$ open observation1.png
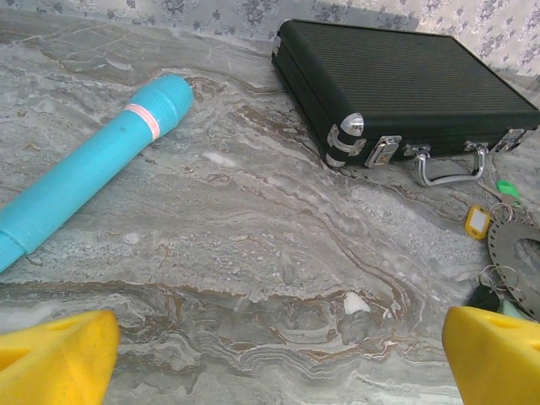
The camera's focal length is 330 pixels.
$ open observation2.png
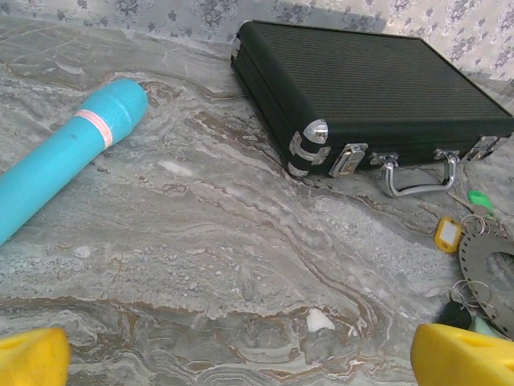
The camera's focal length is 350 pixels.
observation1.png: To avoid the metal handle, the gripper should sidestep left.
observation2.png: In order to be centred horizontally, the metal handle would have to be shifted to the left.
